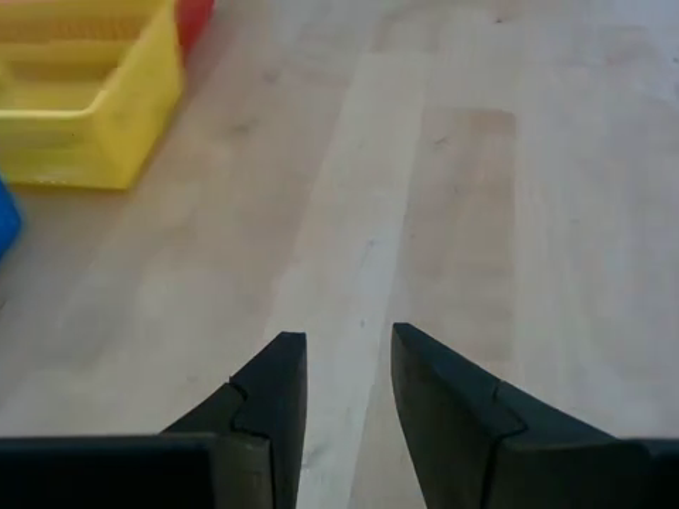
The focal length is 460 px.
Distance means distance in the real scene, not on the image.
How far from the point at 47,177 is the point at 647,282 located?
276 mm

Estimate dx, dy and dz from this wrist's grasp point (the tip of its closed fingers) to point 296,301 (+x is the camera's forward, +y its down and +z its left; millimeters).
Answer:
(78, -1, 19)

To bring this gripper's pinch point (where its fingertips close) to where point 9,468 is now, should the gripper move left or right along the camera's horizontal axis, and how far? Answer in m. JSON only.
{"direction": "left", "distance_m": 0.027}

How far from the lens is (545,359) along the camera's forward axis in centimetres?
16.8

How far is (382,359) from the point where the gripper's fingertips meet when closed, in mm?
65

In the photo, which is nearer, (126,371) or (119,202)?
(126,371)

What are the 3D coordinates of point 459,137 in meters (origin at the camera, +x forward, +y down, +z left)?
(0.240, -0.060, -0.061)

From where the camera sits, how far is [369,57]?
0.290 m

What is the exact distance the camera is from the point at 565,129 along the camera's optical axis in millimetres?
239

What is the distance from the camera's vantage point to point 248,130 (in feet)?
0.837

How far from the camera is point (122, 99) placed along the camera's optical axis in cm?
20.6

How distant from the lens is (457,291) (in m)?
0.187

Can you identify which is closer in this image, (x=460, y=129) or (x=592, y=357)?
(x=592, y=357)

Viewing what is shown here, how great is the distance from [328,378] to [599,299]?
4.22 inches

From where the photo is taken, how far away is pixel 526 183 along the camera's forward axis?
0.219m

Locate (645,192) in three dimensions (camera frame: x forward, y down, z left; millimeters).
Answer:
(211, -27, -134)

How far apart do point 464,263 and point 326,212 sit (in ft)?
0.217

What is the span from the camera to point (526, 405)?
0.069 m

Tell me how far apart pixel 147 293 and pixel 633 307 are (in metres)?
0.194

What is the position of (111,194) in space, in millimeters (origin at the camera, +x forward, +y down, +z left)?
(232, -32, 120)

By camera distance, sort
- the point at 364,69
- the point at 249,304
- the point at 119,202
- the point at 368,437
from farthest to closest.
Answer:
the point at 364,69 > the point at 119,202 > the point at 249,304 > the point at 368,437

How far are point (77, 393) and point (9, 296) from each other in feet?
0.222

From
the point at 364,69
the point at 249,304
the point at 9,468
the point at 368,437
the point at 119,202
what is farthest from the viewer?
the point at 364,69

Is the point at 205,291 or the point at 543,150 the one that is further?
the point at 543,150

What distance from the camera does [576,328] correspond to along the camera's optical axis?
6.88 inches

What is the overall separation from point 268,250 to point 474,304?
0.294 ft

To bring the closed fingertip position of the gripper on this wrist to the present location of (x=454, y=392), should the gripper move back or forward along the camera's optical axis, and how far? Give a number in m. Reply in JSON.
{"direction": "back", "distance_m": 0.037}
